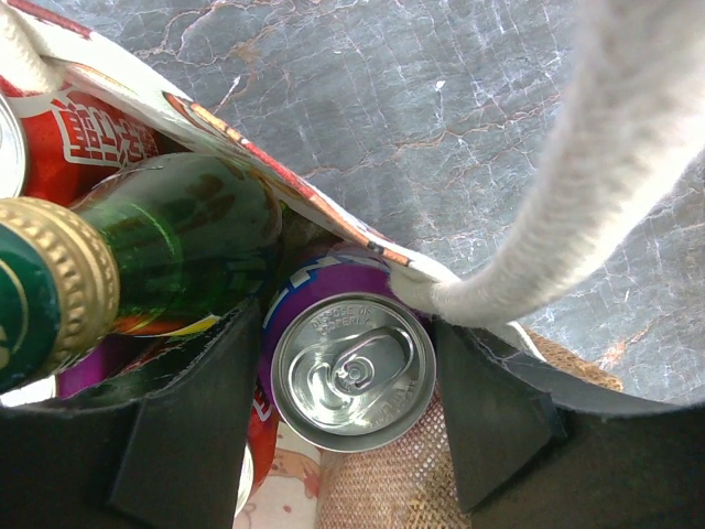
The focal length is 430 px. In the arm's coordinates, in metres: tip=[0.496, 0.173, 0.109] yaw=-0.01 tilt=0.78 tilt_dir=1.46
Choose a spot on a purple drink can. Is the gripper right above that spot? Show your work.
Purple drink can: pixel (353, 369)
Spot straight below the gripper: (347, 314)
Error right in the image ≈ 0.000 m
Error up in the image ≈ -0.013 m
Image right, in the arm's axes = (cos(yaw), sin(yaw)) = (cos(-0.01), sin(-0.01)) = (1.000, -0.010)
Image up, in the arm's axes = (-sin(yaw), cos(yaw)) = (0.010, 1.000)
Move = error right × image right + error up × image up = 0.000 × (1.000, -0.010) + (-0.013) × (0.010, 1.000) = (0.000, -0.013) m
Goal = tip + move = (0.496, 0.173) + (0.000, -0.013) = (0.496, 0.160) m
Distance to move = √(0.000² + (-0.013)²) = 0.013 m
Lined up (within 0.02 m)? 0.013 < 0.02, so yes
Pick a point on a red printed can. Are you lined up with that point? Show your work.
Red printed can: pixel (94, 132)
Spot straight below the gripper: (347, 314)
Error right in the image ≈ -0.080 m
Error up in the image ≈ 0.060 m
Image right, in the arm's axes = (cos(yaw), sin(yaw)) = (cos(-0.01), sin(-0.01)) = (1.000, -0.010)
Image up, in the arm's axes = (-sin(yaw), cos(yaw)) = (0.010, 1.000)
Move = error right × image right + error up × image up = -0.080 × (1.000, -0.010) + 0.060 × (0.010, 1.000) = (-0.079, 0.061) m
Goal = tip + move = (0.496, 0.173) + (-0.079, 0.061) = (0.417, 0.234) m
Distance to move = √((-0.079)² + 0.061²) = 0.100 m
Lined up (within 0.02 m)? 0.100 ≥ 0.02, so no
